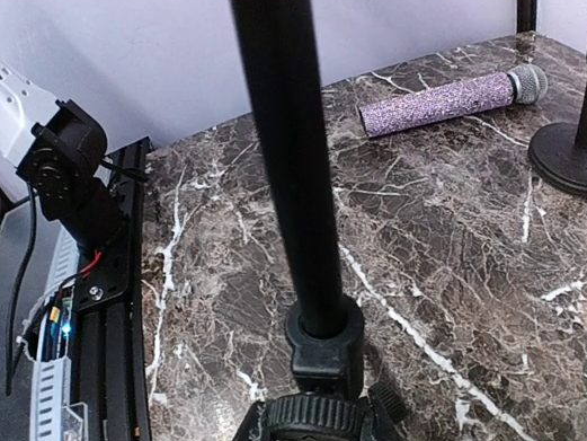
- What's the left-right and up-down distance between where the gripper is pointing and the glittery microphone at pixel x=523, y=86?
[1] left by 24.1 cm, then down by 6.1 cm
[2] right by 24.1 cm, then down by 6.1 cm
[3] right by 24.1 cm, then up by 6.1 cm
[4] left by 24.1 cm, then up by 6.1 cm
- 3
- Tell me how far the end effector's fingertips are from the black tripod stand at pixel x=332, y=424. (in cm)
- 1.8 cm
